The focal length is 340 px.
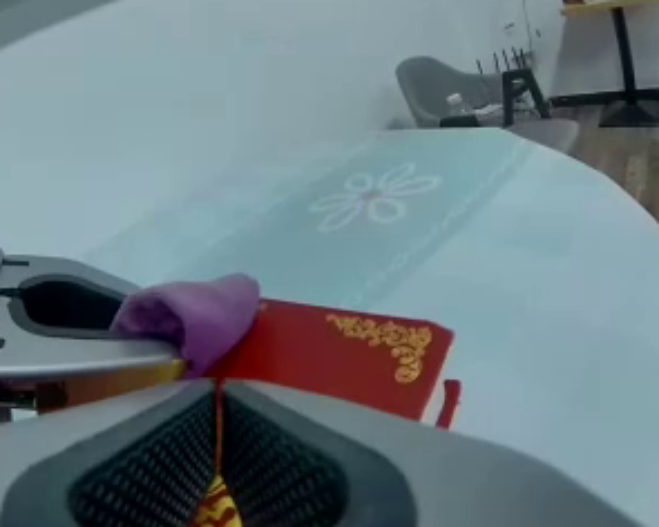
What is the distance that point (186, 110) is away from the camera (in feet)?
2.61

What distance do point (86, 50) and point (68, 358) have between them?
2.843 feet

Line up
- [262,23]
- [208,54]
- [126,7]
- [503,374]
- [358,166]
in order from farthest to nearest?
[262,23] > [208,54] > [126,7] > [358,166] > [503,374]

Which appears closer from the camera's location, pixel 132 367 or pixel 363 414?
pixel 363 414

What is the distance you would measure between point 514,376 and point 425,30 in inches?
69.44

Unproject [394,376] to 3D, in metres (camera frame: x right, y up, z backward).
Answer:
(0.027, -0.046, -0.143)

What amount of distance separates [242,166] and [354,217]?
2.217 feet

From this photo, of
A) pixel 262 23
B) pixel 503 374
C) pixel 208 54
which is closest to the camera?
pixel 503 374

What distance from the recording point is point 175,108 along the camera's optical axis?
77.2 cm

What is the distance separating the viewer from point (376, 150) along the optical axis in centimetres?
53.2

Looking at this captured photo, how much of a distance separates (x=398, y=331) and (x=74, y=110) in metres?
0.86

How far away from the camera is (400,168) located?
442 millimetres

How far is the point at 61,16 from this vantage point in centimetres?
50.8

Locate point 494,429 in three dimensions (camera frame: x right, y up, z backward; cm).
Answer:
(8.2, -8.0, -16.1)

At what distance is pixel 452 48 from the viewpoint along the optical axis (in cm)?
162.5

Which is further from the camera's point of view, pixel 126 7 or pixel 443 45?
pixel 443 45

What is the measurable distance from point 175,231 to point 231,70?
57.8 centimetres

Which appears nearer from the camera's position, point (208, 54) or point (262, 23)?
point (208, 54)

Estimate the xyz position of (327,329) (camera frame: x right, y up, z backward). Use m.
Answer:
(-0.001, -0.034, -0.178)

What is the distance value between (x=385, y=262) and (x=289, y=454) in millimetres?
231

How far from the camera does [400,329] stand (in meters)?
0.16

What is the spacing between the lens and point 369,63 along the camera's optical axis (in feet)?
4.03

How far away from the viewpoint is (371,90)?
1258 millimetres
